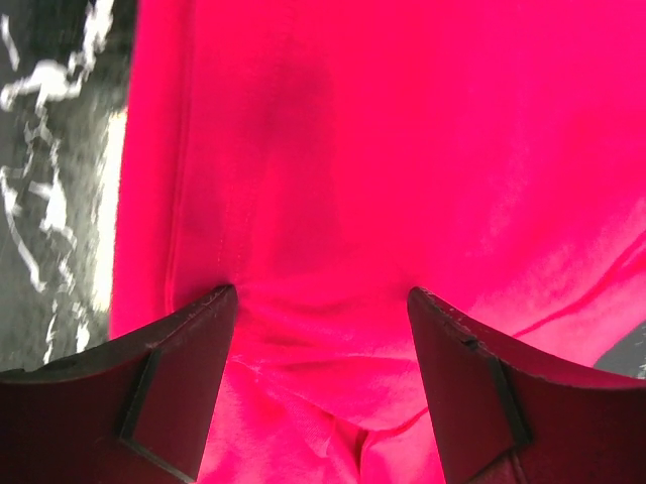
1. Say which is nearer to the lens: the surface at (572, 274) or the surface at (447, 341). Return JSON.
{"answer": "surface at (447, 341)"}
2. What's the camera's distance to the surface at (264, 67)? (in mm) Return JSON.
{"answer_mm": 117}
3. The surface at (256, 303) closer than 300 mm to the lens? Return JSON.
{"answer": true}
4. What depth does the camera see the surface at (461, 63) at? (in mm) Return JSON.
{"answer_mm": 124}
5. Determine whether the surface at (621, 158) or the surface at (458, 76) is closer to the camera. Return JSON.
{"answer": "surface at (458, 76)"}
6. Now find how far the surface at (256, 303) is from the surface at (621, 158). (in mm) Return JSON.
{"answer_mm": 148}
7. Say how far the surface at (458, 76) is from the surface at (461, 63). (in mm) Return JSON.
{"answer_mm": 4}
